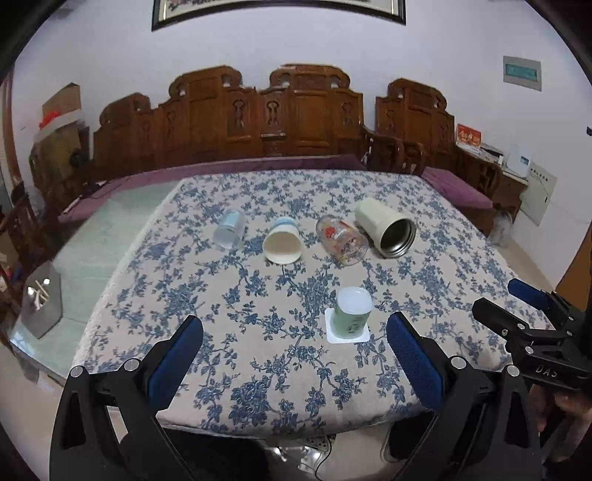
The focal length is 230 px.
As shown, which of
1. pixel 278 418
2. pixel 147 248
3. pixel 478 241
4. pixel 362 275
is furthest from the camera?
pixel 478 241

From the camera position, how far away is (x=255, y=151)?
4.458 feet

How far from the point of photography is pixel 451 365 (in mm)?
64

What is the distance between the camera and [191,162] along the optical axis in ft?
4.446

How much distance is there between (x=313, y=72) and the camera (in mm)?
1132

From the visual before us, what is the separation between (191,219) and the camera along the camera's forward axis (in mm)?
548

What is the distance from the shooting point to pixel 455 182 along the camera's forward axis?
114.2 cm

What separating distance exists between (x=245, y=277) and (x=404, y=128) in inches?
61.81

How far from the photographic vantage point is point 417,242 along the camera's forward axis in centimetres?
48.4

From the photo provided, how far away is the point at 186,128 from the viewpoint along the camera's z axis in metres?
1.250

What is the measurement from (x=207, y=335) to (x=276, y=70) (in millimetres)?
1517

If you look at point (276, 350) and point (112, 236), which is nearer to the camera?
point (276, 350)

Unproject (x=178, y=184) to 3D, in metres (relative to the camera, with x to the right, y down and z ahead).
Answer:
(-0.444, -0.255, 0.755)

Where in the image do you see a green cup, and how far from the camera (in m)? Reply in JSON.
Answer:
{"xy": [352, 308], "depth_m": 0.273}

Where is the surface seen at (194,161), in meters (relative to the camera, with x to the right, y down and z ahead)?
(-0.688, -0.612, 1.354)

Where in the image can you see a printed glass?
(342, 240)

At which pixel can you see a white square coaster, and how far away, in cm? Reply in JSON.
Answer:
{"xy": [364, 335], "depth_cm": 30.5}

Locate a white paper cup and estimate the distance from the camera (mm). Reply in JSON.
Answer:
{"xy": [281, 244], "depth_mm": 408}

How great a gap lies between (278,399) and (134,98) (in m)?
1.951

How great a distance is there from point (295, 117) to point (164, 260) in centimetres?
126.0

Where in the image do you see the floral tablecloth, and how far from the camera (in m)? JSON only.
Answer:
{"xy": [259, 355], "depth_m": 0.281}

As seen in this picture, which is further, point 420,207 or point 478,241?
point 420,207

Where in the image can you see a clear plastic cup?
(230, 234)
